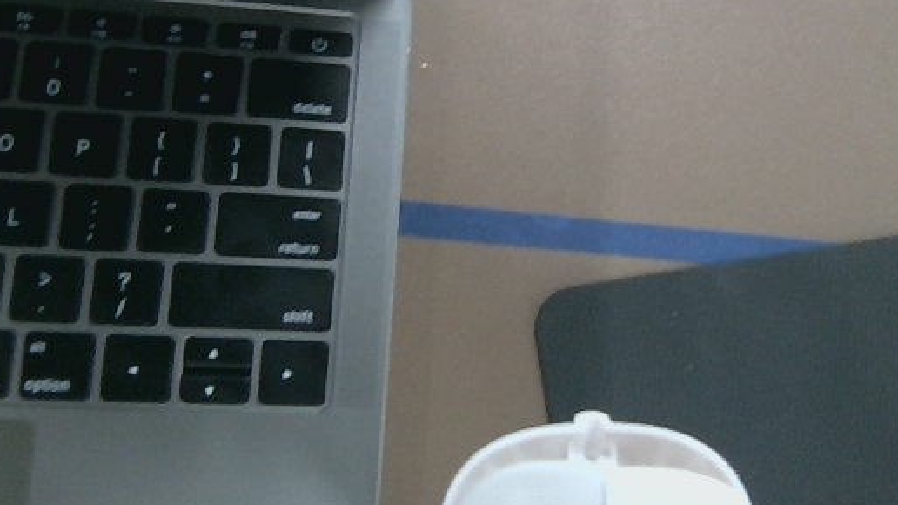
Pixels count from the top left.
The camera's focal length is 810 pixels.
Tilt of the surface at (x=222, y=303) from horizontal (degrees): 1 degree
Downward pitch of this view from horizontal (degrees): 83 degrees
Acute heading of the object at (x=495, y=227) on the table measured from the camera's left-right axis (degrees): 5 degrees
